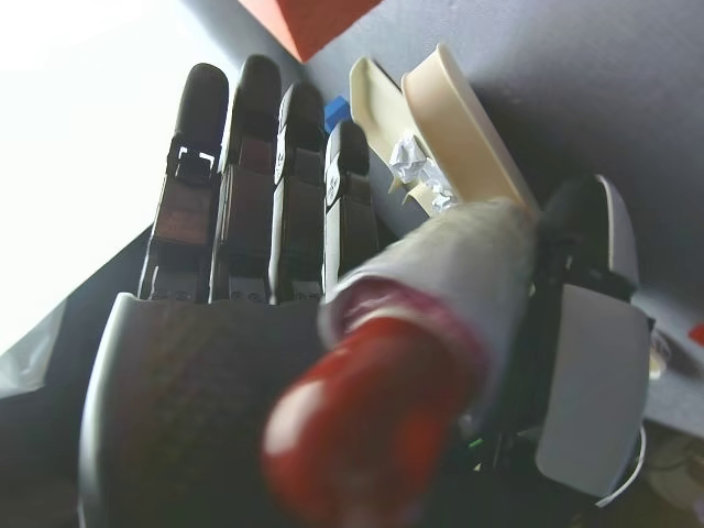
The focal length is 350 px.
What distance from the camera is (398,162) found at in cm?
31.9
